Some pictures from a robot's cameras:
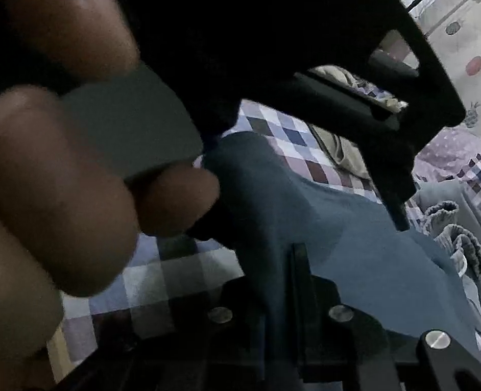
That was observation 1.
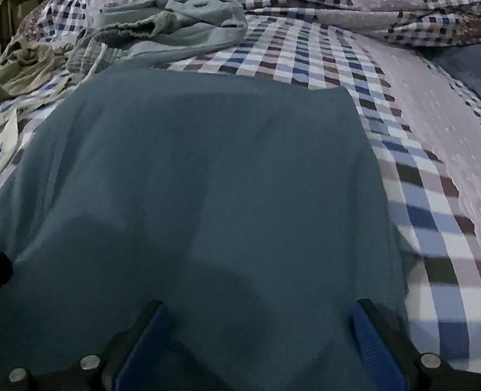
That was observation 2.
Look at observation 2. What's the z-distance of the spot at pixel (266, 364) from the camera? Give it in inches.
3.8 in.
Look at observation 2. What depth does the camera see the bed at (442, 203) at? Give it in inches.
7.4 in.
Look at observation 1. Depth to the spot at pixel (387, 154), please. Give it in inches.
4.0 in.
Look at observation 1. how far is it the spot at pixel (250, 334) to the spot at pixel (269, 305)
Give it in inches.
0.7 in.
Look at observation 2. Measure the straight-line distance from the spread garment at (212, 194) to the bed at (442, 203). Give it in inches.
7.2 in.
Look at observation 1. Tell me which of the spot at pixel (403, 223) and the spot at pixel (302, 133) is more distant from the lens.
The spot at pixel (302, 133).
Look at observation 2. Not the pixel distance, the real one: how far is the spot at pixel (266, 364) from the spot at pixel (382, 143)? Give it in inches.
9.2 in.
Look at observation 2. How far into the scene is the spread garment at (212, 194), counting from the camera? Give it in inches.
6.1 in.
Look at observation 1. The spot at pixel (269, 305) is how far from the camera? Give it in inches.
3.8 in.
